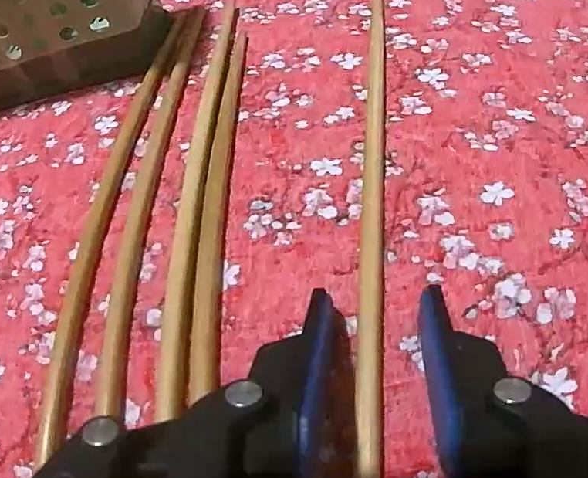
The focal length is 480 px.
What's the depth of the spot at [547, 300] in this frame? 12.2 cm
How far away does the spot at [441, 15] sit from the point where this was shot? 20.9 cm
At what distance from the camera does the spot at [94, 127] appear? 19.9 cm
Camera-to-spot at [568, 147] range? 15.1 cm
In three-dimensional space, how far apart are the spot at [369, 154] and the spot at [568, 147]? 7.5 cm
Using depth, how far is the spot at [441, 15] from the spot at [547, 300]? 15.6 cm
